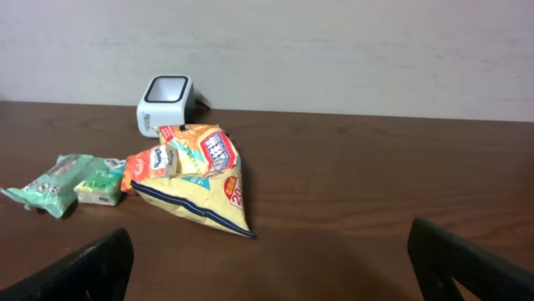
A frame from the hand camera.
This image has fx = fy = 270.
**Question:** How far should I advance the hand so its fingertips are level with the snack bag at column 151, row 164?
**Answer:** Around 23.7 cm.

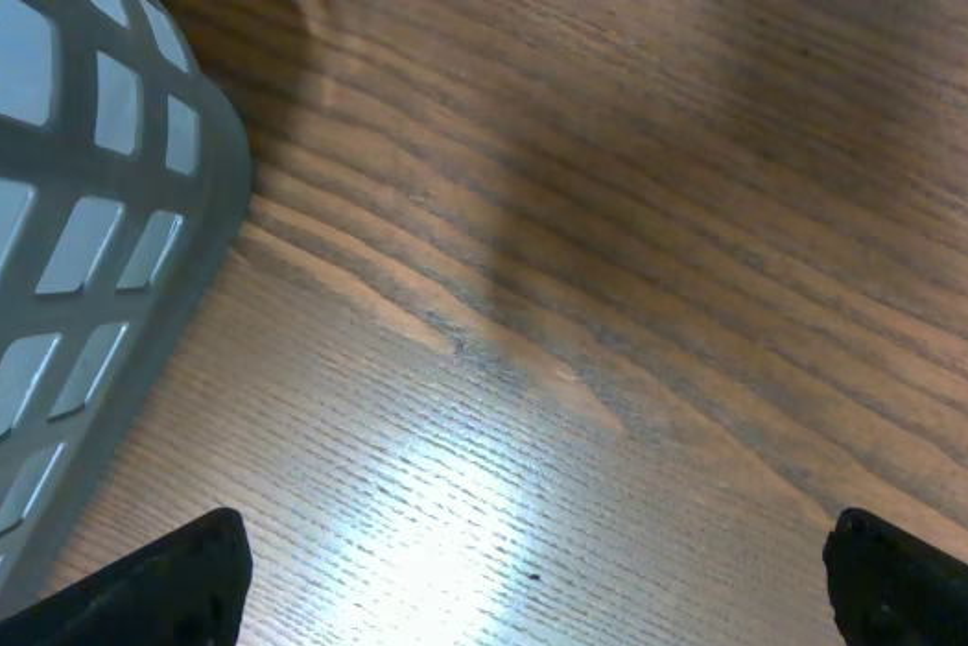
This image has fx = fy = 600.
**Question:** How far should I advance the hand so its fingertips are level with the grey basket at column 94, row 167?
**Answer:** Around 5.3 cm.

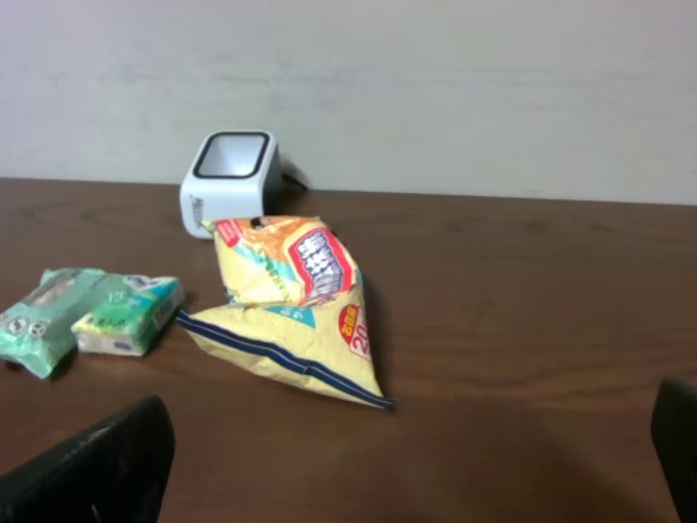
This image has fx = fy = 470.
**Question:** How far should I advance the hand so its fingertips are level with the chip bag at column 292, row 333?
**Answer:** Around 16.2 cm.

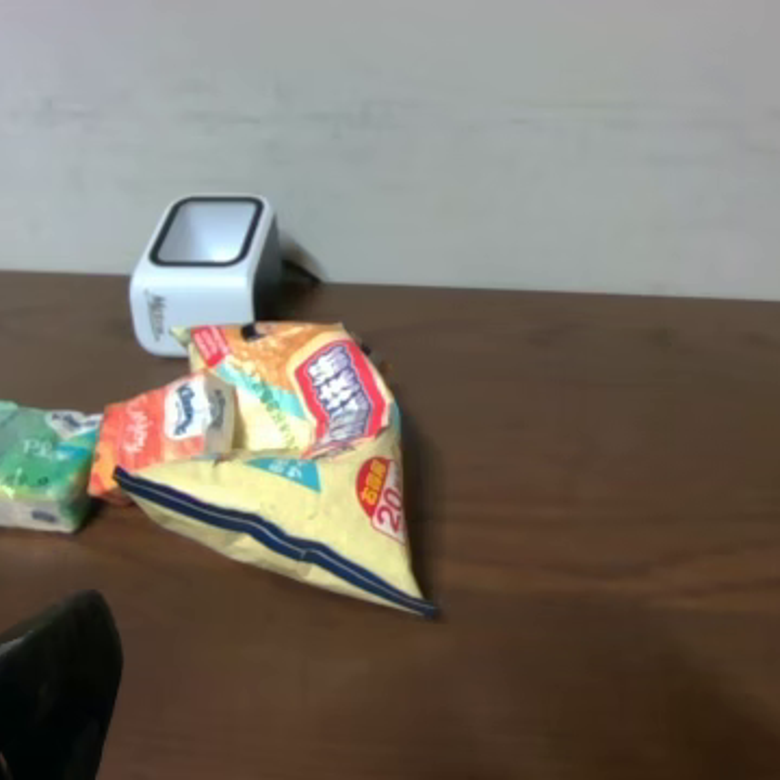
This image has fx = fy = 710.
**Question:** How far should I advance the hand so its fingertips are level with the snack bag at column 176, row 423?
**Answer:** Around 23.6 cm.

